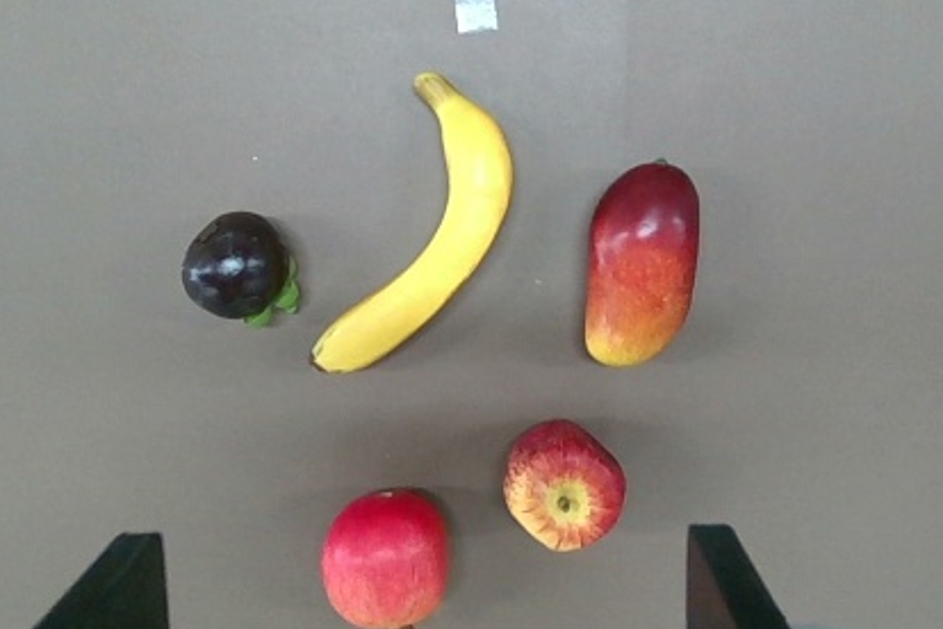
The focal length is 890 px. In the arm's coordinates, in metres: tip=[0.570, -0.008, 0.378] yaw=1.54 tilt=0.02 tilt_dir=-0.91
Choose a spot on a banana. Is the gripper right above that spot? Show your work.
Banana: at (472, 206)
Going straight down, the gripper lands at: (479, 260)
Error right in the image ≈ -0.004 m
Error up in the image ≈ 0.032 m
Image right, in the arm's axes = (cos(yaw), sin(yaw)) = (cos(1.54), sin(1.54)) = (0.031, 1.000)
Image up, in the arm's axes = (-sin(yaw), cos(yaw)) = (-1.000, 0.031)
Move = error right × image right + error up × image up = -0.004 × (0.031, 1.000) + 0.032 × (-1.000, 0.031) = (-0.032, -0.003) m
Goal = tip + move = (0.570, -0.008) + (-0.032, -0.003) = (0.538, -0.011) m
Length of the move = √((-0.032)² + (-0.003)²) = 0.032 m
Lined up (within 0.02 m)? 0.032 ≥ 0.02, so no
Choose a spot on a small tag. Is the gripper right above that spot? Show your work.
Small tag: at (474, 7)
Going straight down, the gripper lands at: (479, 260)
Error right in the image ≈ -0.001 m
Error up in the image ≈ 0.149 m
Image right, in the arm's axes = (cos(yaw), sin(yaw)) = (cos(1.54), sin(1.54)) = (0.031, 1.000)
Image up, in the arm's axes = (-sin(yaw), cos(yaw)) = (-1.000, 0.031)
Move = error right × image right + error up × image up = -0.001 × (0.031, 1.000) + 0.149 × (-1.000, 0.031) = (-0.149, 0.004) m
Goal = tip + move = (0.570, -0.008) + (-0.149, 0.004) = (0.421, -0.004) m
Length of the move = √((-0.149)² + 0.004²) = 0.149 m
Lined up (within 0.02 m)? 0.149 ≥ 0.02, so no
